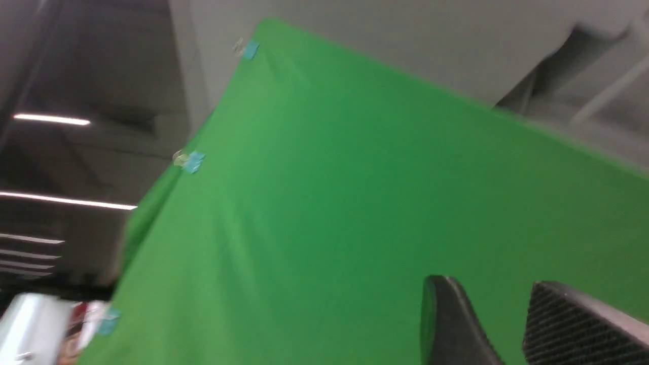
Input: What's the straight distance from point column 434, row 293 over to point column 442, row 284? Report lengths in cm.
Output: 0.5 centimeters
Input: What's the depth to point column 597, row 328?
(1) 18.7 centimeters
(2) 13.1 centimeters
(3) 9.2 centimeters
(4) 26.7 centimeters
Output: 3
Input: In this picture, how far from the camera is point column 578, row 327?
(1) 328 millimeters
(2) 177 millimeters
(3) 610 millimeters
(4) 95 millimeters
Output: 4
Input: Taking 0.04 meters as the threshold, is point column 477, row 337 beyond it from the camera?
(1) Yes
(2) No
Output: 1
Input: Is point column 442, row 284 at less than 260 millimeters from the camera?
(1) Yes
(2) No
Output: 1
